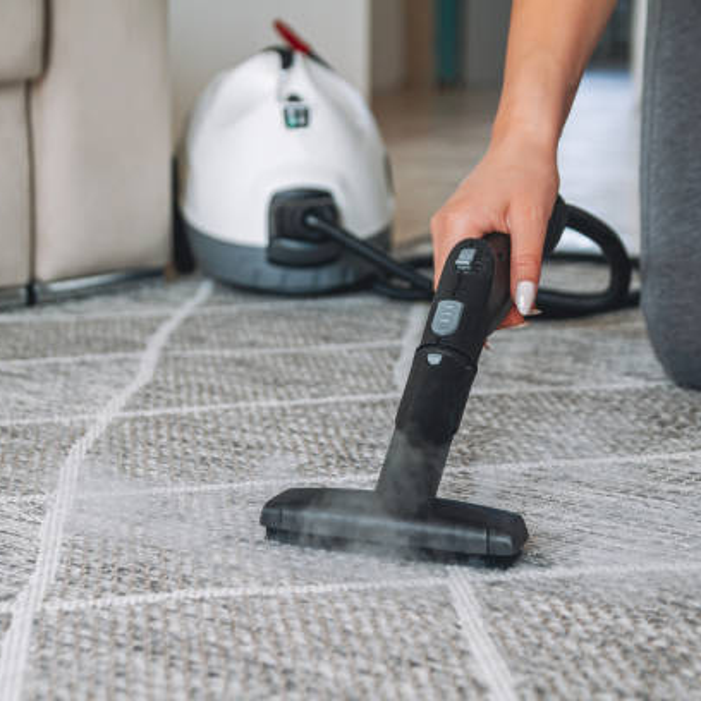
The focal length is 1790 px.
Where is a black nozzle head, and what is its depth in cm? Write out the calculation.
Pixel: (392, 530)
Edge pixels: (262, 512), (526, 540)
Apparent size = sqrt((526 - 262)**2 + (540 - 512)**2) = 265 px
True size ~ 24.3 cm
Depth = focal length * true size / apparent size = 1790 * 24.3 / 265 = 164.1 cm
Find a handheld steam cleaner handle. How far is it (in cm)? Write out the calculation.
Pixel: (445, 371)
Edge pixels: (397, 512), (493, 234)
Apparent size = sqrt((493 - 397)**2 + (512 - 234)**2) = 294 px
True size ~ 26.4 cm
Depth = focal length * true size / apparent size = 1790 * 26.4 / 294 = 160.7 cm
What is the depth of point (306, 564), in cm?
167.2
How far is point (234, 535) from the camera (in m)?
1.75
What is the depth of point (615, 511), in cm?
179.9
